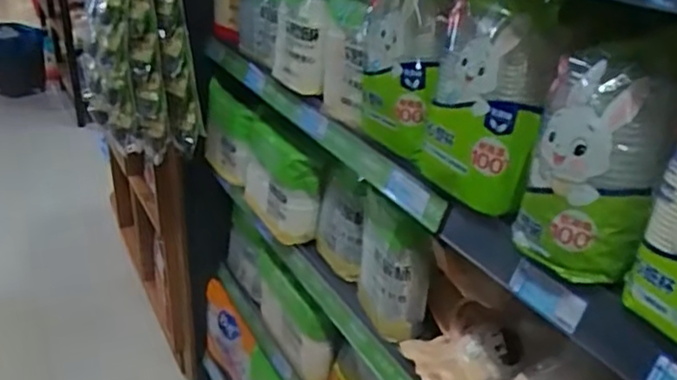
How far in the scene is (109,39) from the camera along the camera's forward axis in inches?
50.26

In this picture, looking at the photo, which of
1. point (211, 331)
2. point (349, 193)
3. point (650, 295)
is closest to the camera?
point (650, 295)

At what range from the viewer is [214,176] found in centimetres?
142.4

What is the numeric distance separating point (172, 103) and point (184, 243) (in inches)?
18.97

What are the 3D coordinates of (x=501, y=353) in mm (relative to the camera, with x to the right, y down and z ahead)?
(208, 209, 804)

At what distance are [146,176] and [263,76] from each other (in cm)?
82.0

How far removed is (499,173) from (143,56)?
88.2cm

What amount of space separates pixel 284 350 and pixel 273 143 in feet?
1.494

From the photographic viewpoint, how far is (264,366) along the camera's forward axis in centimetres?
148.1

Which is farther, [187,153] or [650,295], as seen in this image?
[187,153]

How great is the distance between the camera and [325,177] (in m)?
1.082

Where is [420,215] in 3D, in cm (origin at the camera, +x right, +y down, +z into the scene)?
(10.3, 3.2, 79.1)

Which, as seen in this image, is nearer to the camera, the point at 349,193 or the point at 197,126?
the point at 349,193

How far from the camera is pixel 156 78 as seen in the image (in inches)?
52.00

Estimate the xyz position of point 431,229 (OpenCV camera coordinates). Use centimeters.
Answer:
(11.3, 4.8, 77.0)

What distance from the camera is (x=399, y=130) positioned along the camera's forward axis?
781 millimetres

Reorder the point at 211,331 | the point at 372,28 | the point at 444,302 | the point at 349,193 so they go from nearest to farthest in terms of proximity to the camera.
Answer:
1. the point at 372,28
2. the point at 444,302
3. the point at 349,193
4. the point at 211,331

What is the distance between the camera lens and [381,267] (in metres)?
0.919

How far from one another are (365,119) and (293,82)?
19.2cm

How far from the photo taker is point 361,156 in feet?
2.962

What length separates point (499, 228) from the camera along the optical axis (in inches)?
27.08

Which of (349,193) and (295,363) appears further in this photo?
(295,363)

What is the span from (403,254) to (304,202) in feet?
0.933
